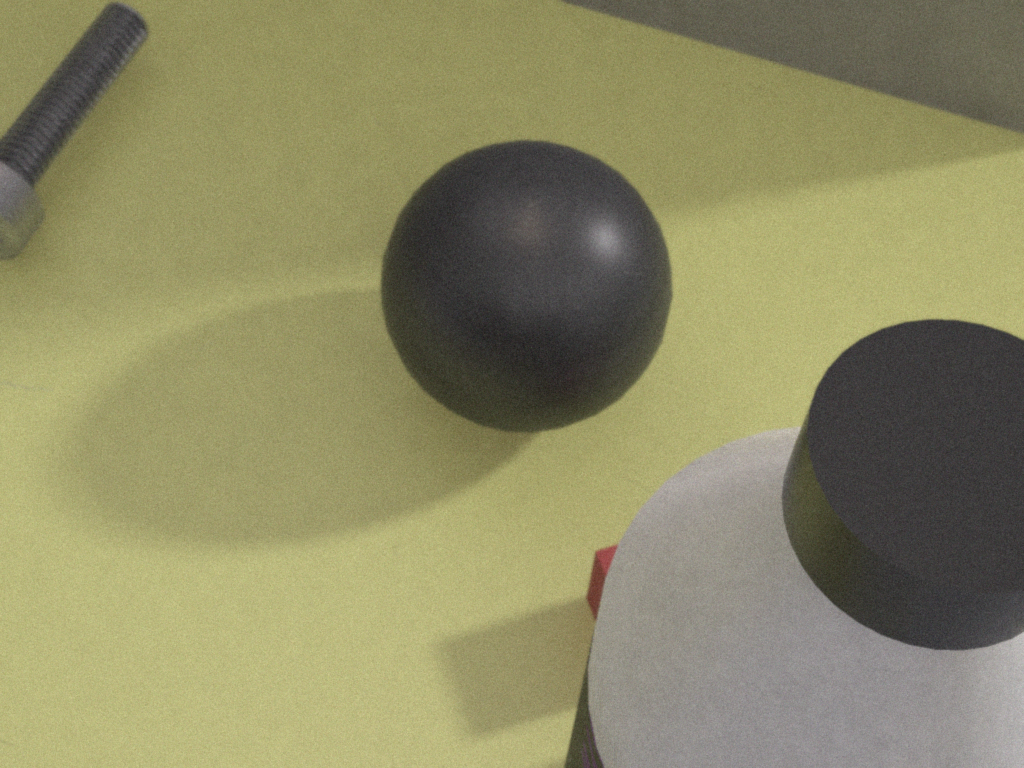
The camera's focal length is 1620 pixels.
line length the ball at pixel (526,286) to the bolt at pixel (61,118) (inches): 4.9
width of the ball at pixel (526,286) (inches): 2.2
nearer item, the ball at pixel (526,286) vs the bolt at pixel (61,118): ball
